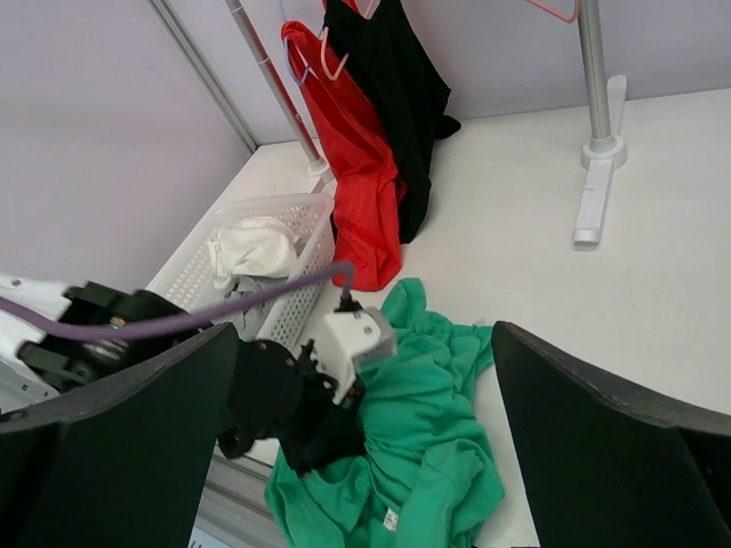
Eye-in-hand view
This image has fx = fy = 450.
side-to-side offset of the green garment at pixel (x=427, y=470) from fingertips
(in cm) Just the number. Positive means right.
+5.7
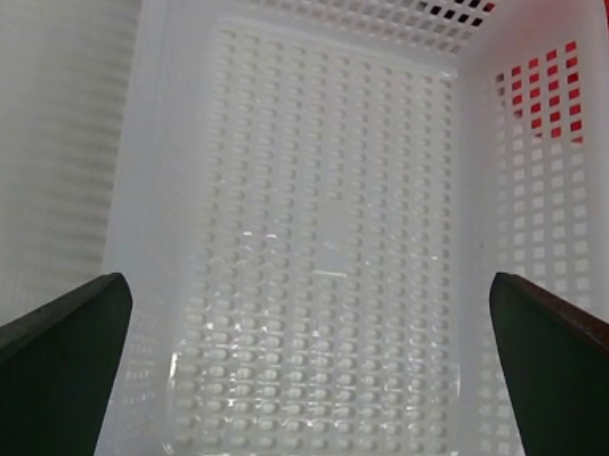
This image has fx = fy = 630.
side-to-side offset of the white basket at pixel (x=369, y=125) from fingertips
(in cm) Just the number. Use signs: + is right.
+3.8
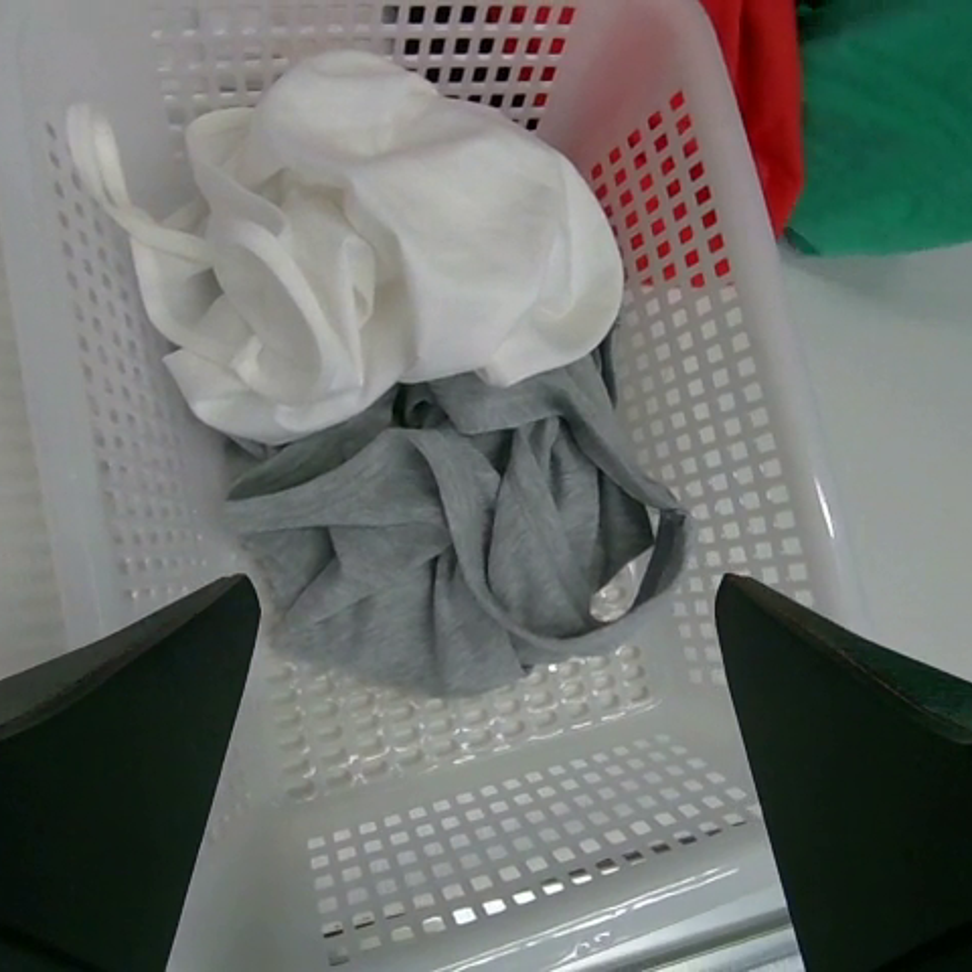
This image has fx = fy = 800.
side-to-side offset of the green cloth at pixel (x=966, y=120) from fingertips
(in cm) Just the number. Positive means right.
+20.6
